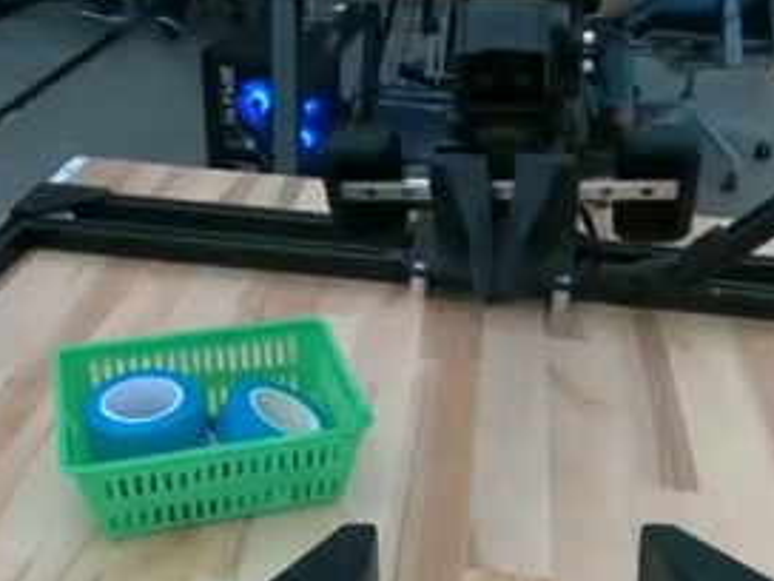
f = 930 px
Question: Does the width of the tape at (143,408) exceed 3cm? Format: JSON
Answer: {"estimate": true}

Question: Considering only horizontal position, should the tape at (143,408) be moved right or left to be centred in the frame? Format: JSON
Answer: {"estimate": "right"}

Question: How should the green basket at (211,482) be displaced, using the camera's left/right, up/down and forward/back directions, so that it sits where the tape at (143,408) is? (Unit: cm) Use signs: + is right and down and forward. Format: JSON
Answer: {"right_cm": -4.2, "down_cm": -3.7, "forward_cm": 2.4}

